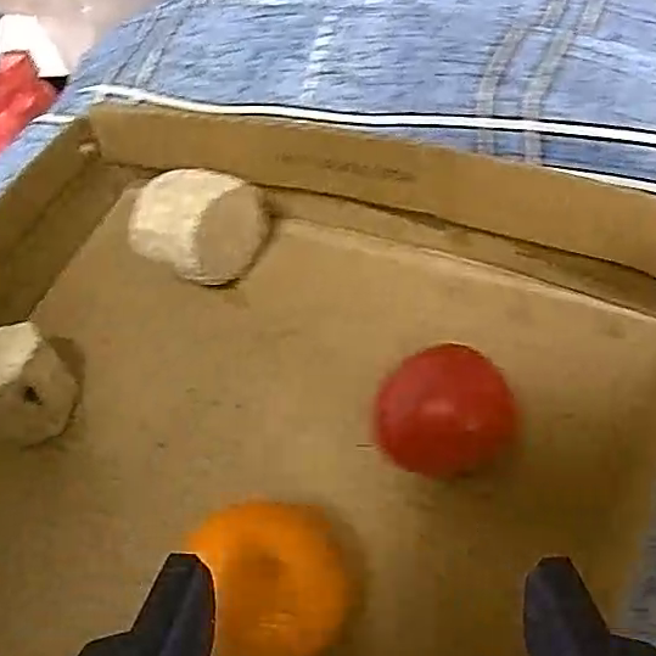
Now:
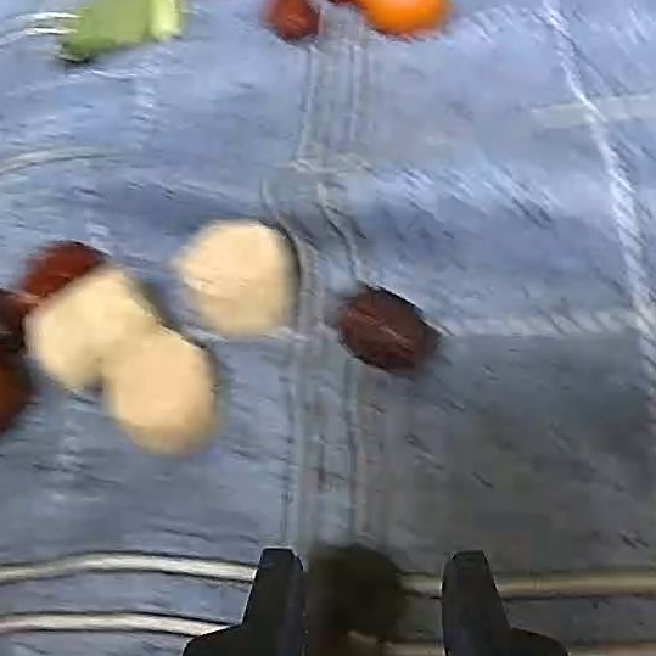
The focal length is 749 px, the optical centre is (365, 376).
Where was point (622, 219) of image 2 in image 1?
out of view
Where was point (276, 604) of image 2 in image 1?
on the gripper
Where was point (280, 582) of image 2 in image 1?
on the gripper
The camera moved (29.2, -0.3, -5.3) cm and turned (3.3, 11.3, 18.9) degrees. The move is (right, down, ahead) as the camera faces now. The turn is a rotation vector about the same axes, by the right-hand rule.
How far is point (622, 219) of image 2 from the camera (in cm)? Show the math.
In image 1: out of view, so can't triangulate
Depth by eye ~ 16.5 cm
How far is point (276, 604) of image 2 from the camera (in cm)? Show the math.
In image 1: it moves with the camera, so can't triangulate
Depth by eye ~ 9.8 cm
